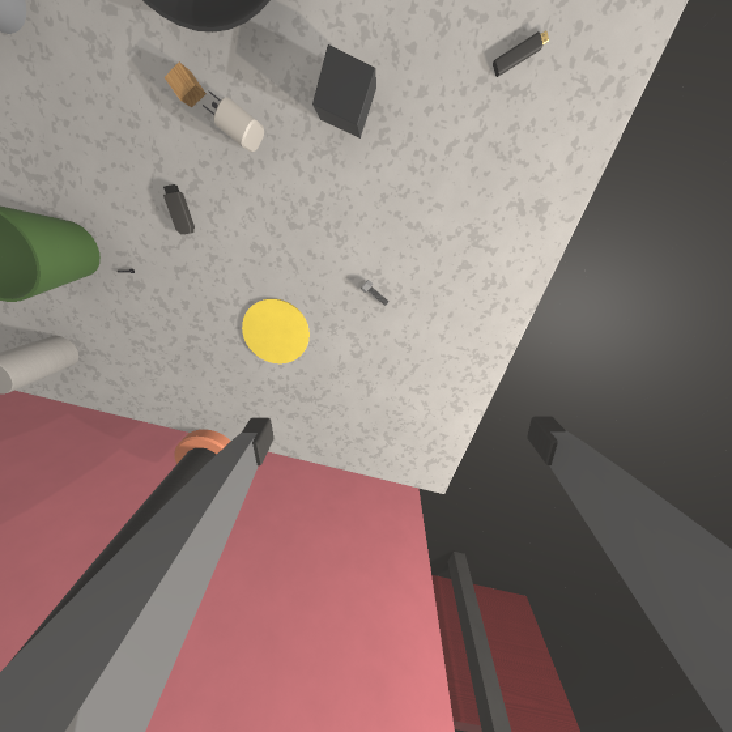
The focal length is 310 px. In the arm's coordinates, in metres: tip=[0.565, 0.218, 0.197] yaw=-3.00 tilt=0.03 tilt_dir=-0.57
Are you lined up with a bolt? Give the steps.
Bolt: pixel (374, 292)
Spot straight below the gripper: (387, 301)
Gap right in the picture ≈ -0.015 m
Gap up in the picture ≈ 0.011 m
Picture right, in the arm's axes = (cos(yaw), sin(yaw)) = (cos(-3.00), sin(-3.00)) = (-0.990, -0.141)
Picture up, in the arm's axes = (-sin(yaw), cos(yaw)) = (0.141, -0.990)
Move = gap right * picture right + gap up * picture up = -0.015 * (-0.990, -0.141) + 0.011 * (0.141, -0.990) = (0.016, -0.009) m
New position = tip + move = (0.565, 0.218) + (0.016, -0.009) = (0.581, 0.209) m
Distance to move = sqrt(0.016^2 + (-0.009)^2) = 0.018 m
Lined up (within 0.02 m)? 0.018 < 0.02, so yes
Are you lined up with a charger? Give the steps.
Charger: pixel (237, 123)
Spot straight below the gripper: (387, 301)
Gap right in the picture ≈ -0.138 m
Gap up in the picture ≈ 0.168 m
Picture right, in the arm's axes = (cos(yaw), sin(yaw)) = (cos(-3.00), sin(-3.00)) = (-0.990, -0.141)
Picture up, in the arm's axes = (-sin(yaw), cos(yaw)) = (0.141, -0.990)
Move = gap right * picture right + gap up * picture up = -0.138 * (-0.990, -0.141) + 0.168 * (0.141, -0.990) = (0.160, -0.147) m
New position = tip + move = (0.565, 0.218) + (0.160, -0.147) = (0.725, 0.071) m
Distance to move = sqrt(0.160^2 + (-0.147)^2) = 0.217 m
Lined up (within 0.02 m)? 0.217 >= 0.02, so no
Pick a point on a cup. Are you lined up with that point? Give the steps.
Cup: pixel (51, 249)
Spot straight below the gripper: (387, 301)
Gap right in the picture ≈ -0.329 m
Gap up in the picture ≈ 0.066 m
Picture right, in the arm's axes = (cos(yaw), sin(yaw)) = (cos(-3.00), sin(-3.00)) = (-0.990, -0.141)
Picture up, in the arm's axes = (-sin(yaw), cos(yaw)) = (0.141, -0.990)
Move = gap right * picture right + gap up * picture up = -0.329 * (-0.990, -0.141) + 0.066 * (0.141, -0.990) = (0.335, -0.019) m
New position = tip + move = (0.565, 0.218) + (0.335, -0.019) = (0.900, 0.199) m
Distance to move = sqrt(0.335^2 + (-0.019)^2) = 0.336 m
Lined up (within 0.02 m)? 0.336 >= 0.02, so no
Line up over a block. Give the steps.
Block: pixel (184, 85)
Spot straight below the gripper: (387, 301)
Gap right in the picture ≈ -0.188 m
Gap up in the picture ≈ 0.204 m
Picture right, in the arm's axes = (cos(yaw), sin(yaw)) = (cos(-3.00), sin(-3.00)) = (-0.990, -0.141)
Picture up, in the arm's axes = (-sin(yaw), cos(yaw)) = (0.141, -0.990)
Move = gap right * picture right + gap up * picture up = -0.188 * (-0.990, -0.141) + 0.204 * (0.141, -0.990) = (0.215, -0.175) m
New position = tip + move = (0.565, 0.218) + (0.215, -0.175) = (0.780, 0.043) m
Distance to move = sqrt(0.215^2 + (-0.175)^2) = 0.277 m
Lined up before the move (within 0.02 m)? 0.277 >= 0.02, so no
